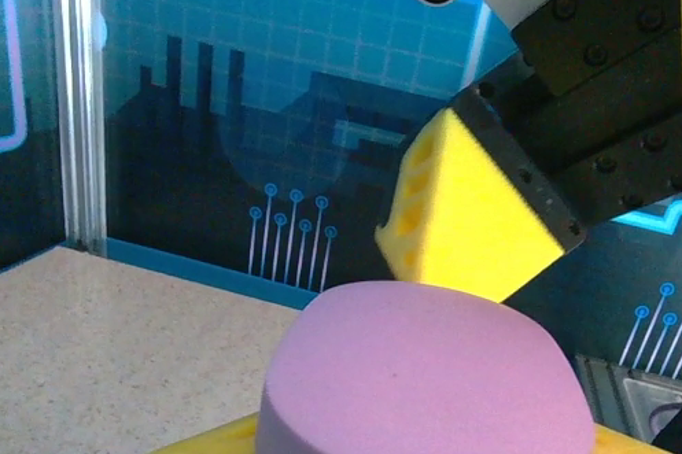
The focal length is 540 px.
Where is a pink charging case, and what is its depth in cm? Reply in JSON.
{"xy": [426, 434], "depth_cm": 5.1}
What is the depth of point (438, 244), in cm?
13.2
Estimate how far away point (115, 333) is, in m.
0.58
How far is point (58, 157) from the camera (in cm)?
71.8
